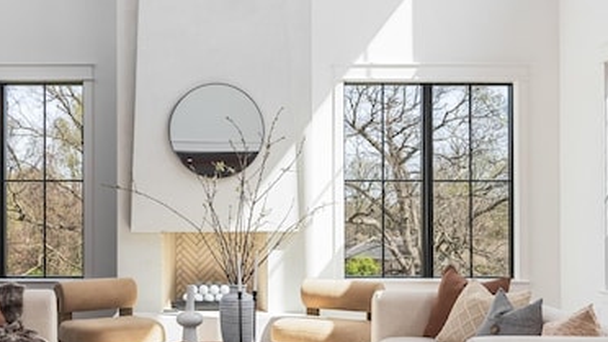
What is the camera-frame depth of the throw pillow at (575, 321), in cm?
395.5
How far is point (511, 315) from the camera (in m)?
4.336
